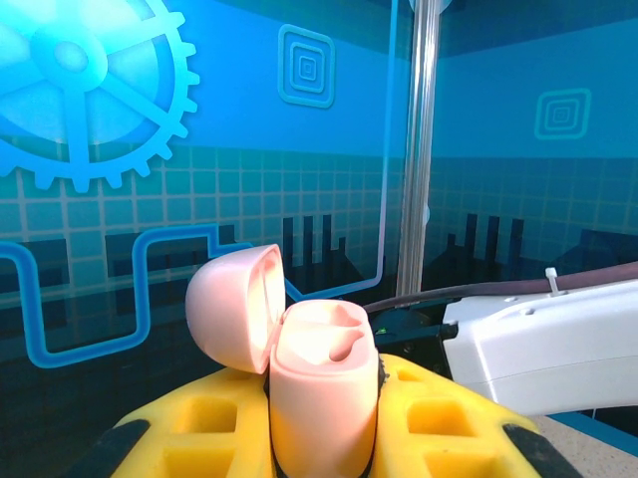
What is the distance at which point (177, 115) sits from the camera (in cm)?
50.1

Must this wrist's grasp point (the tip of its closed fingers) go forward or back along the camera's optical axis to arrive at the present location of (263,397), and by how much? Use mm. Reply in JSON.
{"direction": "back", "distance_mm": 20}

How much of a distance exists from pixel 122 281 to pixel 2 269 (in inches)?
4.70

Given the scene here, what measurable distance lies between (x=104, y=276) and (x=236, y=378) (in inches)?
18.12

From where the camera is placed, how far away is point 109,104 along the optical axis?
44.8cm

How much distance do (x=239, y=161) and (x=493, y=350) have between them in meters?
0.462

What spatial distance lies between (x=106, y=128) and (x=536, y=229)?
0.664 metres

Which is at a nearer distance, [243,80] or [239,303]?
[239,303]

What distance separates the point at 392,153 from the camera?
2.560 feet

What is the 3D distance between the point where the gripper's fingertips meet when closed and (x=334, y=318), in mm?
20

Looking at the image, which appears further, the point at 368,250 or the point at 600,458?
the point at 368,250

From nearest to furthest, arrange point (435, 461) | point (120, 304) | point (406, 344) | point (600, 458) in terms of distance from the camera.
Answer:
point (435, 461)
point (406, 344)
point (120, 304)
point (600, 458)

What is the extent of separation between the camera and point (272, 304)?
3.36 inches

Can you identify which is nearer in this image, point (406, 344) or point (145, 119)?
point (406, 344)

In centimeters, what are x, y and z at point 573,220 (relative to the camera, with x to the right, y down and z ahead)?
(40.7, -2.9, 61.4)

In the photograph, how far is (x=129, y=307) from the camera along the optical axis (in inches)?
19.43

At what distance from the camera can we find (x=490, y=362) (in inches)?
7.33

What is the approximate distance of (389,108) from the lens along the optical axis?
757mm

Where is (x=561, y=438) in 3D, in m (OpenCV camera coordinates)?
(0.352, 0.290, 0.556)

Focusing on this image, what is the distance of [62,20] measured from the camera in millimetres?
408

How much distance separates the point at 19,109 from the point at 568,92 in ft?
2.416

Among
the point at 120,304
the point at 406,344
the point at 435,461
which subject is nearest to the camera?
the point at 435,461

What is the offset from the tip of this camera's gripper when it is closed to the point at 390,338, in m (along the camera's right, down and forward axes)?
(0.038, 0.020, 0.119)

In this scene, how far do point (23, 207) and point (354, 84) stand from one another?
0.529 m

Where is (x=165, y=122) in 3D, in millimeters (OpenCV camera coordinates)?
(-195, -148, 493)

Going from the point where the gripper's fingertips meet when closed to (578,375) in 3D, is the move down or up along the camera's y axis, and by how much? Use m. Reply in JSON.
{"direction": "down", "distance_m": 0.029}

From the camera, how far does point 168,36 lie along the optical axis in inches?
18.88
